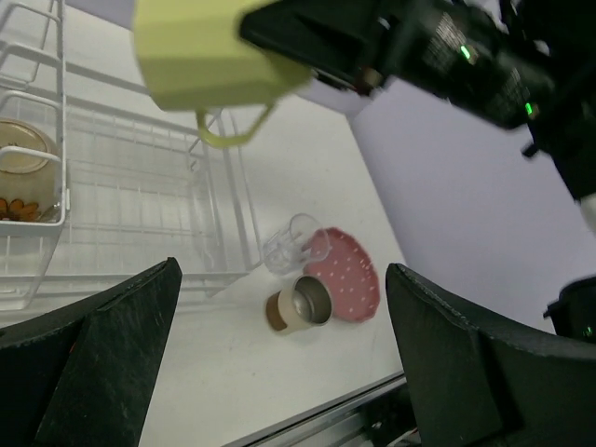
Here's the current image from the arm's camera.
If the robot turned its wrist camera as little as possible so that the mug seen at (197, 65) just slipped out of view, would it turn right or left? right
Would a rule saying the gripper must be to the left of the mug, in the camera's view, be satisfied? no
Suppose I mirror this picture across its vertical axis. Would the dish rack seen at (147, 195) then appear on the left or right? right
